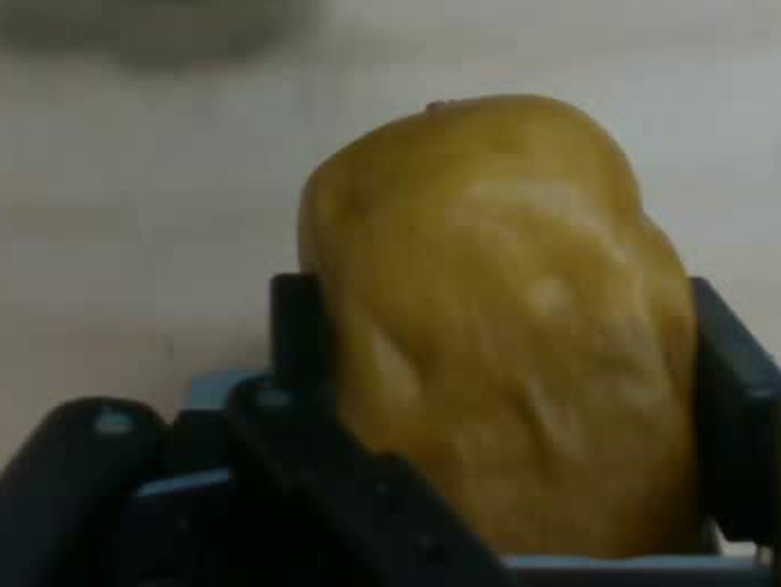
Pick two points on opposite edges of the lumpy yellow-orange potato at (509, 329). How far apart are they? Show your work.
Real span ≈ 4.1 cm
Edges: (336, 344), (694, 315)
Span in the image = √((694 − 336)² + (344 − 315)²) = 359 px
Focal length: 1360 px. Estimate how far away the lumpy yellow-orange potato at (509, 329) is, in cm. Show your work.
Depth = focal length × real span ÷ span in the image = 1360 × 4.1 ÷ 359 = 15.5 cm
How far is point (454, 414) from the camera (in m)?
0.149
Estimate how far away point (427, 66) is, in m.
0.287
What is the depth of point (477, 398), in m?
0.149
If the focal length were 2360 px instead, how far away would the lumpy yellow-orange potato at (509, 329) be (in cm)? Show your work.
Depth = focal length × real span ÷ span in the image = 2360 × 4.1 ÷ 359 = 27.0 cm
